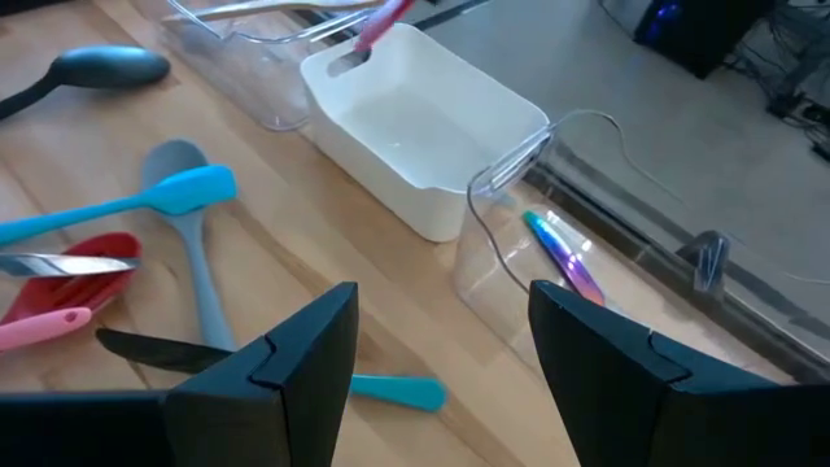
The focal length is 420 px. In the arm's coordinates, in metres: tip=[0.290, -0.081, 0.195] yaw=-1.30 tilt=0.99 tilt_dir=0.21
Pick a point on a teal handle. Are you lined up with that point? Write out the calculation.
Teal handle: at (419, 393)
Where the gripper would land if lowered vertically: (399, 442)
Offset right in the picture ~ 0.013 m
Offset up in the picture ~ 0.031 m
Picture right, in the arm's axes = (cos(yaw), sin(yaw)) = (cos(-1.30), sin(-1.30)) = (0.267, -0.964)
Picture up, in the arm's axes = (-sin(yaw), cos(yaw)) = (0.964, 0.267)
Move = offset right * picture right + offset up * picture up = 0.013 * (0.267, -0.964) + 0.031 * (0.964, 0.267) = (0.033, -0.004) m
Goal = tip + move = (0.290, -0.081) + (0.033, -0.004) = (0.323, -0.085) m
Distance to move = sqrt(0.033**2 + (-0.004)**2) = 0.033 m
Lined up (within 0.02 m)? 0.033 >= 0.02, so no
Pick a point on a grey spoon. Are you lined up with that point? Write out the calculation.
Grey spoon: at (177, 156)
Where the gripper would land if lowered vertically: (399, 442)
Offset right in the picture ~ -0.197 m
Offset up in the picture ~ 0.211 m
Picture right, in the arm's axes = (cos(yaw), sin(yaw)) = (cos(-1.30), sin(-1.30)) = (0.267, -0.964)
Picture up, in the arm's axes = (-sin(yaw), cos(yaw)) = (0.964, 0.267)
Move = offset right * picture right + offset up * picture up = -0.197 * (0.267, -0.964) + 0.211 * (0.964, 0.267) = (0.151, 0.246) m
Goal = tip + move = (0.290, -0.081) + (0.151, 0.246) = (0.441, 0.165) m
Distance to move = sqrt(0.151**2 + 0.246**2) = 0.289 m
Lined up (within 0.02 m)? 0.289 >= 0.02, so no
